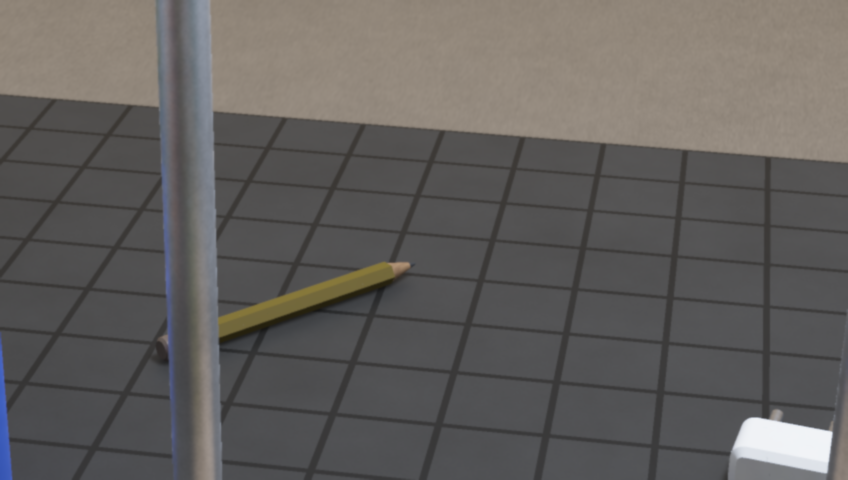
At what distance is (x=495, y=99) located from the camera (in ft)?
8.465

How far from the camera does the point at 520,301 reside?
0.737 metres

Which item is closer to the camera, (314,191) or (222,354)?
(222,354)

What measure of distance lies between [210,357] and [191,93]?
0.075 metres

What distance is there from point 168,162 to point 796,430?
0.764 ft

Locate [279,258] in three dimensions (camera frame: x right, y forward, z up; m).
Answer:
(-0.055, 0.765, -0.007)

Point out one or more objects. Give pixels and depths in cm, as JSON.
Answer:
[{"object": "plug", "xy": [779, 451], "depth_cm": 61.5}]

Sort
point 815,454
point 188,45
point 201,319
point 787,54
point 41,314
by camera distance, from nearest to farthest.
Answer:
point 188,45, point 201,319, point 815,454, point 41,314, point 787,54

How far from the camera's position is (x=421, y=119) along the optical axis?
8.249 ft

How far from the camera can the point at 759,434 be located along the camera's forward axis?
0.624 meters

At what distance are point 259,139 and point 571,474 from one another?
0.288 m

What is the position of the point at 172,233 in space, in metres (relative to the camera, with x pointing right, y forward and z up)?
(-0.064, 0.509, 0.002)

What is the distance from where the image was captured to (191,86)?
0.490m

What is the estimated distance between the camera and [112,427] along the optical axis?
0.652 metres

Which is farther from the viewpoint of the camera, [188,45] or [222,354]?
[222,354]

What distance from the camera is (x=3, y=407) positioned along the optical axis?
23.45 inches

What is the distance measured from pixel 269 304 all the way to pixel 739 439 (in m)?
0.181

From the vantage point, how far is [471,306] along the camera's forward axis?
0.733m
